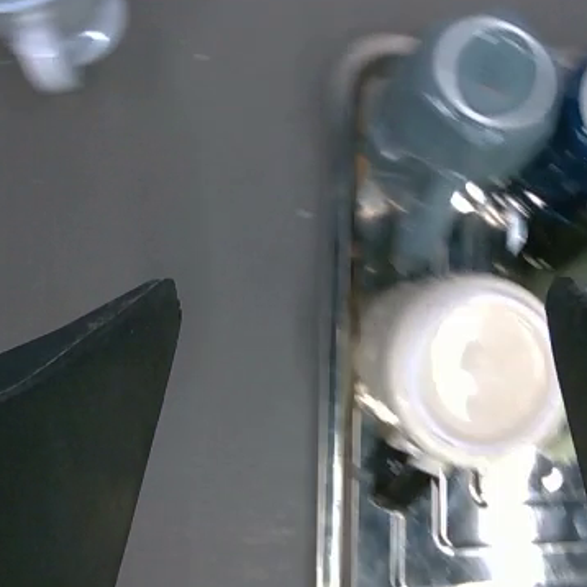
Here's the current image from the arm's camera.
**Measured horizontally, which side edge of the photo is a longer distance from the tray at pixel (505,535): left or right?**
Left.

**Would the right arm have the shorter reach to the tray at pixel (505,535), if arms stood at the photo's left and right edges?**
Yes.

